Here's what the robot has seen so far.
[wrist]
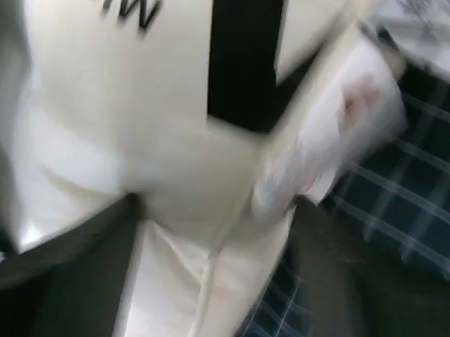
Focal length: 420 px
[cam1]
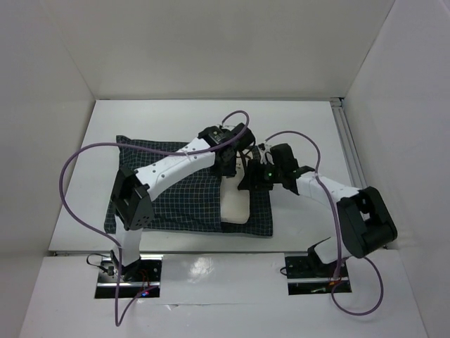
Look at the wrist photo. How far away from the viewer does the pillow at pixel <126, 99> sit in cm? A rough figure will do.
13 centimetres.
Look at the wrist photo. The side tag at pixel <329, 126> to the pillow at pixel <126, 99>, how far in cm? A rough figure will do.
6 centimetres.
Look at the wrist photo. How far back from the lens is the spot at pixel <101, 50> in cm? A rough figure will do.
12 centimetres.
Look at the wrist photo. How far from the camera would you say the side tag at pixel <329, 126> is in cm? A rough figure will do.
11 centimetres.
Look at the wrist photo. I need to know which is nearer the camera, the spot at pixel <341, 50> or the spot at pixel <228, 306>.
The spot at pixel <341, 50>.
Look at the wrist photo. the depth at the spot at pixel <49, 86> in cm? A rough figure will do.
14 centimetres.
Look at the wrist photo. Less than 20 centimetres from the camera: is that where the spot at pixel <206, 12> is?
Yes.
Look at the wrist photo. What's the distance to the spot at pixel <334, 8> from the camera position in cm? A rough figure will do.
10 centimetres.
